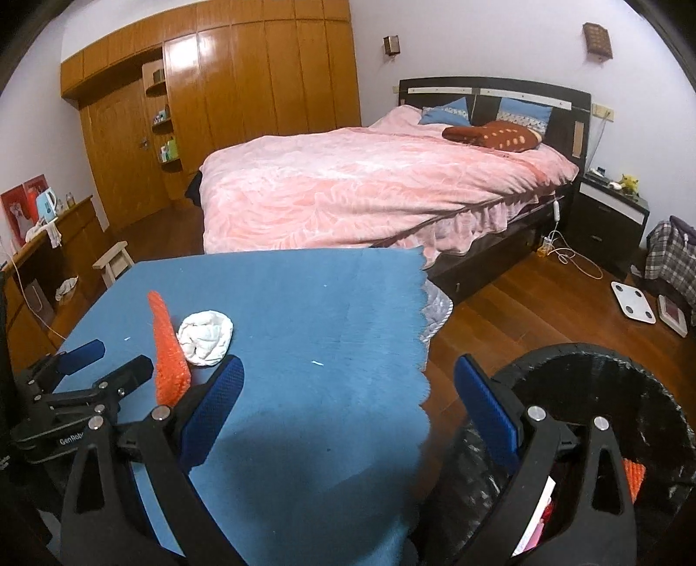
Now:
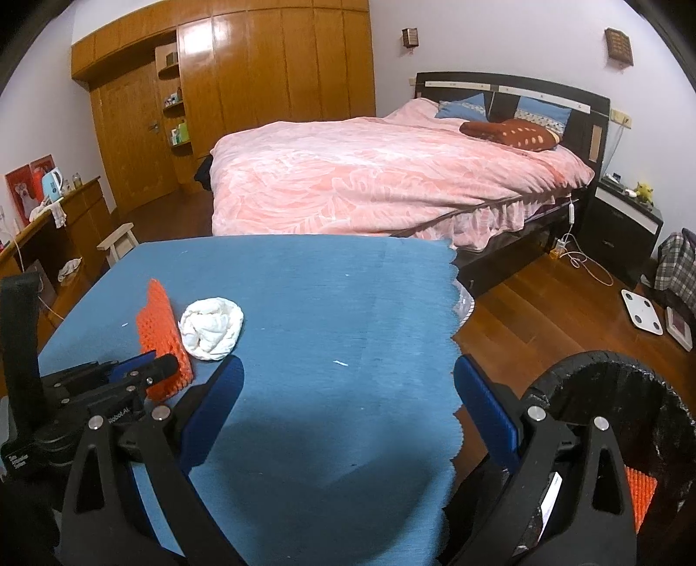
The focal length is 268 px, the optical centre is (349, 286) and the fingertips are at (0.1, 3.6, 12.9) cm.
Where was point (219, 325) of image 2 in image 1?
[211, 334]
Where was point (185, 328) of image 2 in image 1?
[183, 338]
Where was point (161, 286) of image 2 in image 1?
[160, 299]
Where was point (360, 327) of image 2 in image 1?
[336, 331]
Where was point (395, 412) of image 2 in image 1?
[365, 404]
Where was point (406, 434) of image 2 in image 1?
[375, 423]
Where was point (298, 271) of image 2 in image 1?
[282, 283]
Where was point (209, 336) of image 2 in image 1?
[204, 345]
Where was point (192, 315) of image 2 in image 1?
[188, 326]
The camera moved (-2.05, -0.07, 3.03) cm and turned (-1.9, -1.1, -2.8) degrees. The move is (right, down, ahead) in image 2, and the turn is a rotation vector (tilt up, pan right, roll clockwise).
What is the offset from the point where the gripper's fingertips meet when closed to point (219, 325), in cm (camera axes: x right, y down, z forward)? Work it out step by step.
Same point in image 1: (211, 334)
Lens distortion: too large to triangulate
Estimated depth ≈ 20.4 cm
Right of the camera ≈ -11.0 cm
Down from the camera ≈ 3.3 cm
From the fingertips = (right, down, depth) - fingertips = (-11.0, 3.3, 20.4) - (0.1, 3.6, 12.9) = (-11.1, -0.3, 7.5) cm
Between the fingers? no
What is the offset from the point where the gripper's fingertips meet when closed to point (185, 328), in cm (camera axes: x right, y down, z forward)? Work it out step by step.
Same point in image 1: (183, 338)
Lens distortion: too large to triangulate
Estimated depth ≈ 18.8 cm
Right of the camera ≈ -13.4 cm
Down from the camera ≈ 3.4 cm
From the fingertips = (right, down, depth) - fingertips = (-13.4, 3.4, 18.8) - (0.1, 3.6, 12.9) = (-13.5, -0.2, 5.9) cm
Between the fingers? no
